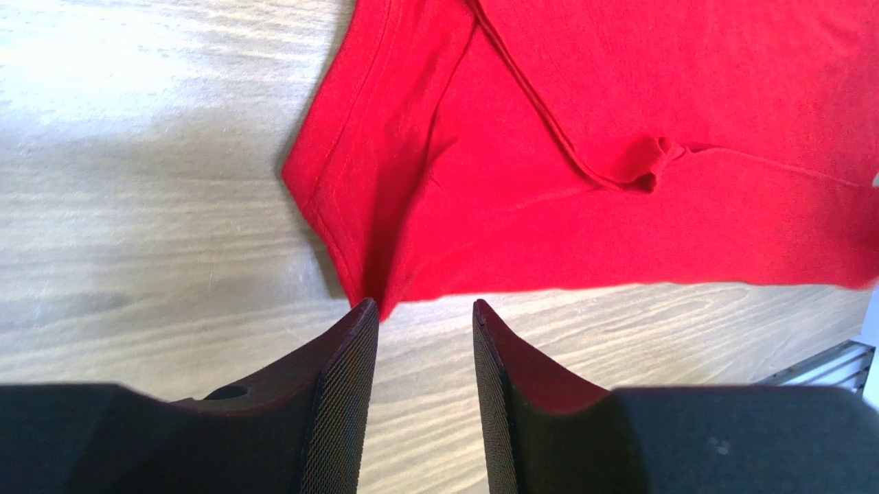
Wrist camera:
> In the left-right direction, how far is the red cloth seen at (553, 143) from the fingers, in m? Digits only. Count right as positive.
0.07
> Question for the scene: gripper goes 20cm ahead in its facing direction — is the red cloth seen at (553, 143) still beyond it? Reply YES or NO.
NO
